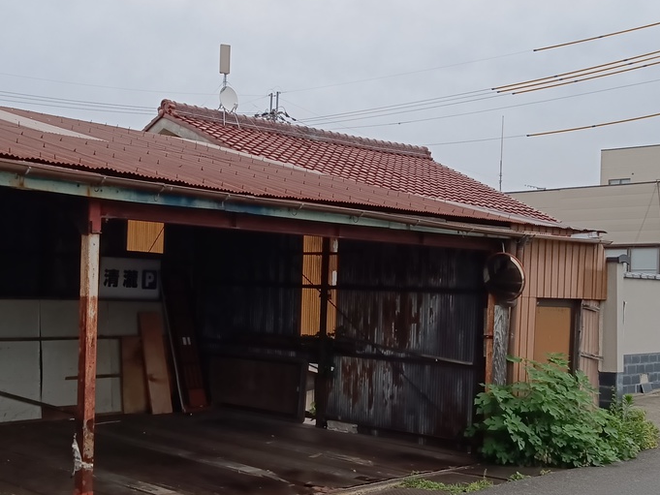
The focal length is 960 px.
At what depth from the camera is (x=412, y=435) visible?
445 inches

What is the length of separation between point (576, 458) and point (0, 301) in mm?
6957

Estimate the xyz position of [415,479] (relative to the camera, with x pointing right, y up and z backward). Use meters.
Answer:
(0.82, -2.22, -9.12)

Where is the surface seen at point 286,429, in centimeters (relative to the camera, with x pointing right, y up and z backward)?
(-55, -231, -1205)

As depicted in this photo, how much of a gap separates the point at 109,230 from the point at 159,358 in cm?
189

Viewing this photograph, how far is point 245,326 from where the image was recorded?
13.5 meters

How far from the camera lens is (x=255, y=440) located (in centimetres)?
1118

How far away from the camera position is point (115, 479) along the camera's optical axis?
873 cm

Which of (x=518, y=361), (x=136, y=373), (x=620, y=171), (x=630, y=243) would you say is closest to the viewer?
(x=518, y=361)

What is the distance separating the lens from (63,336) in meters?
12.2

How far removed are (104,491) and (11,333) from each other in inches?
161

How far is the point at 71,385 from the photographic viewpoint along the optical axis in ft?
40.3

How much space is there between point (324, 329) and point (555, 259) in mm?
3027

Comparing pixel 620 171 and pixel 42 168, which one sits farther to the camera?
pixel 620 171

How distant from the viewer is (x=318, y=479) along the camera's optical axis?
9163mm

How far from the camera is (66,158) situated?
682cm

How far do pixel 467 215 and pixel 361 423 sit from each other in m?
3.27

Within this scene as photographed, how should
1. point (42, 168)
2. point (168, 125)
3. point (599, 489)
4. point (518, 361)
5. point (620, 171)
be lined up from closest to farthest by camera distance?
point (42, 168) → point (599, 489) → point (518, 361) → point (168, 125) → point (620, 171)

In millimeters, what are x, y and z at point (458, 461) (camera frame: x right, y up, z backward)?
(1384, -2305, -10252)

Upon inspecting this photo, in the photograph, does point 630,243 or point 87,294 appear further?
point 630,243

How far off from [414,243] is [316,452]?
2.67m

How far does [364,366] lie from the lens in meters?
11.9

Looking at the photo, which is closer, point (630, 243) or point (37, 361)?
point (37, 361)
